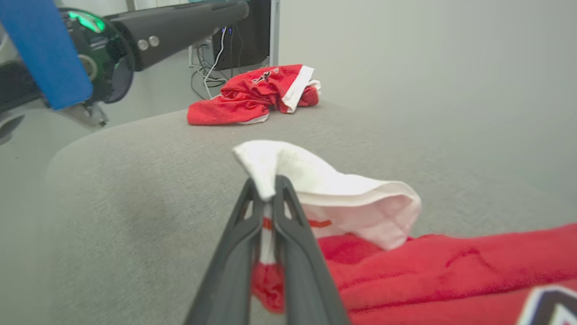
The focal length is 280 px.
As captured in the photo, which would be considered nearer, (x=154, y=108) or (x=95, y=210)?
(x=95, y=210)

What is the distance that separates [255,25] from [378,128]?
5.543 ft

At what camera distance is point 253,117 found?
420mm

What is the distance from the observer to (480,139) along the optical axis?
2.080 feet

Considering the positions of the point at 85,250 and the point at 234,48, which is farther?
the point at 234,48

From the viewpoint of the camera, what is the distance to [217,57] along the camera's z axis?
199.7cm

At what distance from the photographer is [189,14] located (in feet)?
0.568

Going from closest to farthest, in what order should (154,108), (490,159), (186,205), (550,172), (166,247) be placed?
1. (166,247)
2. (186,205)
3. (550,172)
4. (490,159)
5. (154,108)

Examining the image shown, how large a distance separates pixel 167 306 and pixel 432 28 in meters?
0.738

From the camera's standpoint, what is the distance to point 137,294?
19.0 cm

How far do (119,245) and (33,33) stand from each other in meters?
0.185

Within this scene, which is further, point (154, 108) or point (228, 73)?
point (228, 73)

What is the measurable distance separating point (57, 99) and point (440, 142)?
759mm

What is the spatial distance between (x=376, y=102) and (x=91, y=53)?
30.49 inches

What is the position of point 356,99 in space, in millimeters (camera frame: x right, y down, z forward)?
(206, -193, 861)

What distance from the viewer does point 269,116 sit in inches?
18.13

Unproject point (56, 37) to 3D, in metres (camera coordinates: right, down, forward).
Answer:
(-0.091, -0.050, 0.102)

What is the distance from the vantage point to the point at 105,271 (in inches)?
8.16

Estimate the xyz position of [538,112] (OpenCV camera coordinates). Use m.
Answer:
(0.477, -0.095, 0.541)

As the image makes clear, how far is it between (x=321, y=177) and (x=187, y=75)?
90.06 inches

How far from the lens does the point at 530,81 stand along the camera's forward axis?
1.765 feet

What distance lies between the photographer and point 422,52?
67.6cm

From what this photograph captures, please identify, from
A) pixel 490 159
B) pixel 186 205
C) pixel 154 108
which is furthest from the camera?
pixel 154 108
